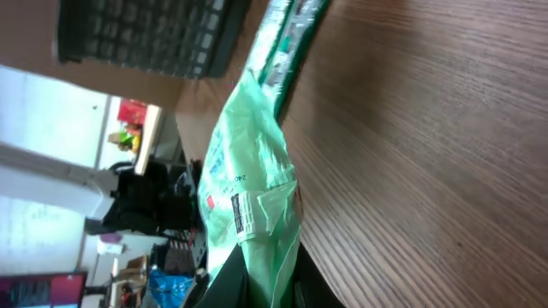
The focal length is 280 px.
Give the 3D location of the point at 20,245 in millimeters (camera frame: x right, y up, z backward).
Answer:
(-2775, -1025, -3040)

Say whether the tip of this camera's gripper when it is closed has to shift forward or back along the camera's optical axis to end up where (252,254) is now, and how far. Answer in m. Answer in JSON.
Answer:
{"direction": "back", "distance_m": 0.022}

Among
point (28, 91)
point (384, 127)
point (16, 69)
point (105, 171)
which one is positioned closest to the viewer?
point (384, 127)

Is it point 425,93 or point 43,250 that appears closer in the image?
point 425,93

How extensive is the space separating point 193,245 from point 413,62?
422 mm

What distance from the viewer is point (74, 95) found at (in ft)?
7.74

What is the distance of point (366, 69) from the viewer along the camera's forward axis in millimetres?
249

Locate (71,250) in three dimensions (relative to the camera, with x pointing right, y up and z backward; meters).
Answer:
(-2.382, -1.157, -3.277)

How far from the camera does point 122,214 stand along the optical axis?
401mm

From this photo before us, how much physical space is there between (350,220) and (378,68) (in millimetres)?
133

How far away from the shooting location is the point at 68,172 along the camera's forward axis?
380 mm

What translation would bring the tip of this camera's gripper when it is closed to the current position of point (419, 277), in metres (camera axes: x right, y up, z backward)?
(0.097, -0.047, -0.085)

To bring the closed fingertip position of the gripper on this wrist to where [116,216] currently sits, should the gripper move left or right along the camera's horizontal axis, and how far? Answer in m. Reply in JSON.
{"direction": "left", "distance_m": 0.226}

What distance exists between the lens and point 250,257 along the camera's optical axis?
0.238 ft

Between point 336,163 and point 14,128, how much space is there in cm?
302.8

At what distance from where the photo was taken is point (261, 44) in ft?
1.33

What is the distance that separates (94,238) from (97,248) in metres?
0.16

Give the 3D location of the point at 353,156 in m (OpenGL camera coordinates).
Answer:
(0.072, -0.002, -0.245)

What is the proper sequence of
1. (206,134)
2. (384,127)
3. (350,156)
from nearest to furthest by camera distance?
1. (384,127)
2. (350,156)
3. (206,134)

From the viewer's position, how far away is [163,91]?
2.987 ft

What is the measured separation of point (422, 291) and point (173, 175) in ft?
8.86

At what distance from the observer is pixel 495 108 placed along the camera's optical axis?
16.0cm

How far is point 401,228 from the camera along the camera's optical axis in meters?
0.20

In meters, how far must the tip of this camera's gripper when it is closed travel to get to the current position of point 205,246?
0.37

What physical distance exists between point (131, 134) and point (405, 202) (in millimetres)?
2649

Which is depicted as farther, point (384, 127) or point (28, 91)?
point (28, 91)
